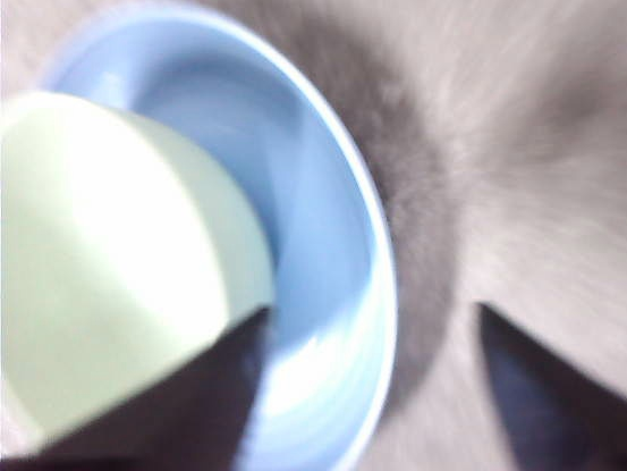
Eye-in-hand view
Prompt: In the approach direction, what's the distance between the fingertips and the plate near x=323, y=221? Roughly is fine. Tell me briefly.
Response: I'd say 63 millimeters.

Prompt: The bowl near x=115, y=255, relative to the gripper: left side or right side? Tell me briefly.
Response: Left, judging by the image.

Prompt: how far forward must the claw go to be level with the bowl near x=115, y=255
Roughly is fine. Tell me briefly.
Response: Estimated 68 millimeters.

Prompt: Left or right: which way must the jaws travel to line up with the plate near x=323, y=221? Tell me briefly.
Response: Should be left.

